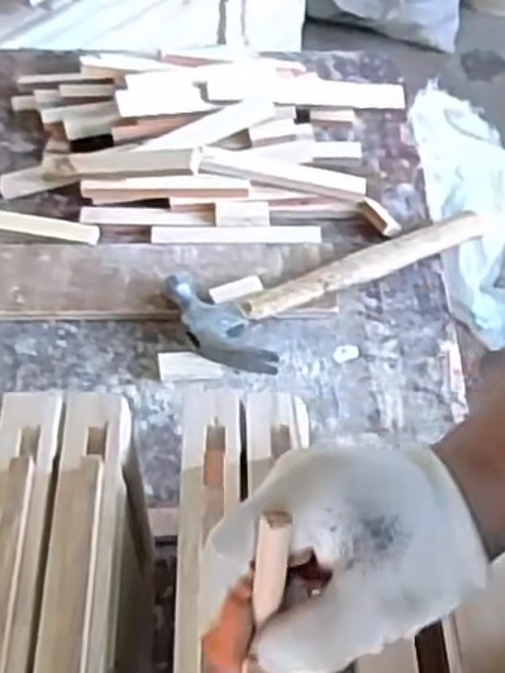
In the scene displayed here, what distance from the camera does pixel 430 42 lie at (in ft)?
7.66

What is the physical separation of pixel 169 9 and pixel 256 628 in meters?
1.42

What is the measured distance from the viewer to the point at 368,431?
29.44 inches

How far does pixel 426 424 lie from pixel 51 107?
0.54m

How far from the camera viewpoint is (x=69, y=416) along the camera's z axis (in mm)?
525

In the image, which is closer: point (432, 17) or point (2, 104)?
point (2, 104)

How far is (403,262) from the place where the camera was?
0.85 m

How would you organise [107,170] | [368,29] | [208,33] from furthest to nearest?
[368,29], [208,33], [107,170]

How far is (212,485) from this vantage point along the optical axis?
18.60 inches

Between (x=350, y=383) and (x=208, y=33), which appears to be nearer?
(x=350, y=383)

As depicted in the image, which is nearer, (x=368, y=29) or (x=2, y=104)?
(x=2, y=104)

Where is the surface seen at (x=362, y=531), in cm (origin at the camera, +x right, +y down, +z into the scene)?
(4.1, 7.2, 30.6)

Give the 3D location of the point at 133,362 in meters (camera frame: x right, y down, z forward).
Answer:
(-0.111, 0.026, 0.800)

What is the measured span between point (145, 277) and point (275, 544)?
563 mm

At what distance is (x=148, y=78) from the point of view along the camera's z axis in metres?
0.93

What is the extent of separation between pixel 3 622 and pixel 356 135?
735mm

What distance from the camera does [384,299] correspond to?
0.85 m

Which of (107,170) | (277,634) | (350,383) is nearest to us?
(277,634)

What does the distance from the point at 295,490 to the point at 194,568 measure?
161 millimetres

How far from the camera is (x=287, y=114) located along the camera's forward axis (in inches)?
37.63

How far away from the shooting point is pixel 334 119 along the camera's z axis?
1.01 meters

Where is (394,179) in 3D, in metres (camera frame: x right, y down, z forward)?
(0.157, -0.169, 0.959)

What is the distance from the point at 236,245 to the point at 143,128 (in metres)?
0.16
